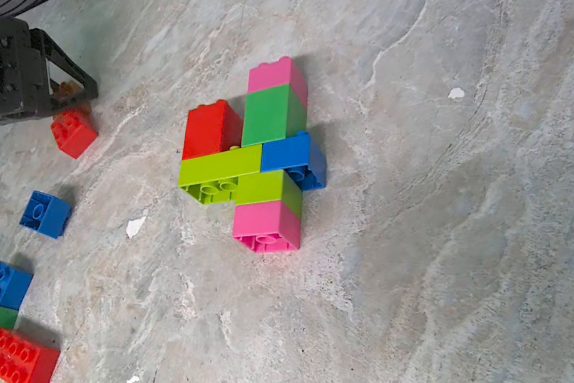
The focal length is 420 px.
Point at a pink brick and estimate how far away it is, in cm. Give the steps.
Pixel: (266, 230)
Endpoints: (233, 230), (300, 224)
Span in the image = √((300 - 233)² + (230 - 224)²) = 67 px
Physical span ≈ 4.3 cm
Depth = focal length × physical span / span in the image = 420 × 4.3 / 67 = 27.0 cm
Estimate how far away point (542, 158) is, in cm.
22.7
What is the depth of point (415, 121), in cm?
26.7
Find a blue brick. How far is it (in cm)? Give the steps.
Pixel: (295, 155)
Endpoints: (285, 138), (301, 188)
Span in the image = √((301 - 285)² + (188 - 138)²) = 52 px
Physical span ≈ 3.2 cm
Depth = focal length × physical span / span in the image = 420 × 3.2 / 52 = 25.8 cm
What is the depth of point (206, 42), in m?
0.380
